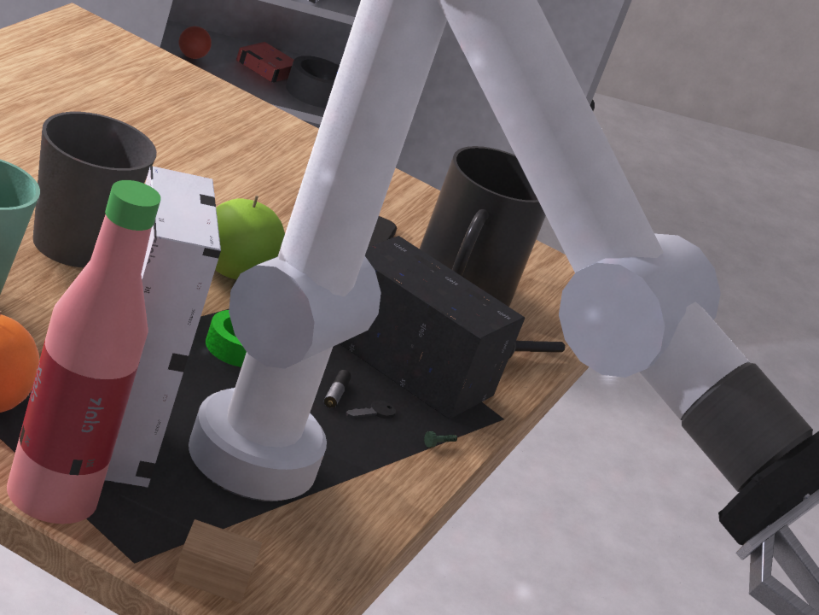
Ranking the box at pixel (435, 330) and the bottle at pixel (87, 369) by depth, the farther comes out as the box.
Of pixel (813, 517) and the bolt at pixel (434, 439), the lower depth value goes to the bolt at pixel (434, 439).
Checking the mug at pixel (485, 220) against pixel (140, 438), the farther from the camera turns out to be the mug at pixel (485, 220).
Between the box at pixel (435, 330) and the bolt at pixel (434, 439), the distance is 0.1 meters.
